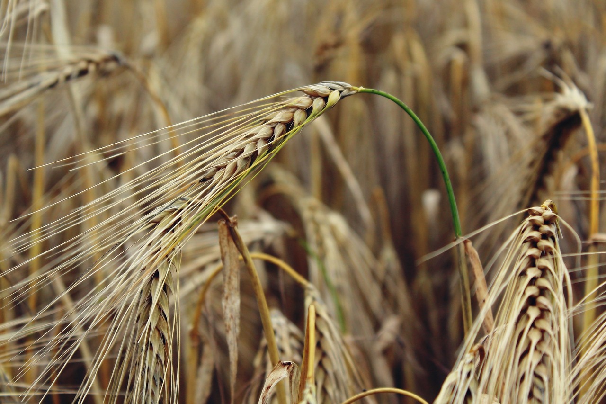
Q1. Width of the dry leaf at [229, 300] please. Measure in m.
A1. Somewhere near 0.007 m.

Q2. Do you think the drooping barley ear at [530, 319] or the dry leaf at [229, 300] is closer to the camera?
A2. Looks like the drooping barley ear.

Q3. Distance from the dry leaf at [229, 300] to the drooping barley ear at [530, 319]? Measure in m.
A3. Roughly 0.120 m.

